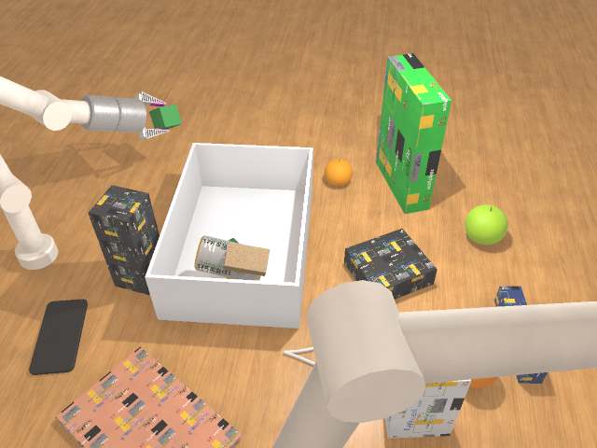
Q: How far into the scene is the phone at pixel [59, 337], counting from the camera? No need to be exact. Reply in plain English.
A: The range from the camera to the phone at pixel [59, 337] is 39 inches.
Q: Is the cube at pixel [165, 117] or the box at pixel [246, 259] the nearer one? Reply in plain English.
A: Between the cube at pixel [165, 117] and the box at pixel [246, 259], the one that comes first in depth is the box.
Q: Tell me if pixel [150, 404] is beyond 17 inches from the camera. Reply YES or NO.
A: YES
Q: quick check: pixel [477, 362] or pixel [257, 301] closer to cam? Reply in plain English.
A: In the depth comparison of pixel [477, 362] and pixel [257, 301], the closer one is pixel [477, 362].
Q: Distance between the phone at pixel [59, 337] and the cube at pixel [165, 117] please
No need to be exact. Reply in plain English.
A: In the real scene, the phone at pixel [59, 337] and the cube at pixel [165, 117] are separated by 19 inches, point to point.
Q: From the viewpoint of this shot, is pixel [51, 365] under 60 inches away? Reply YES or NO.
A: YES
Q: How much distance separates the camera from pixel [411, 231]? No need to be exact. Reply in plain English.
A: The camera sees pixel [411, 231] at a depth of 47 inches.
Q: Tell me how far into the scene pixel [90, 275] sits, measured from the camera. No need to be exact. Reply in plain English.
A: The camera depth at pixel [90, 275] is 44 inches.
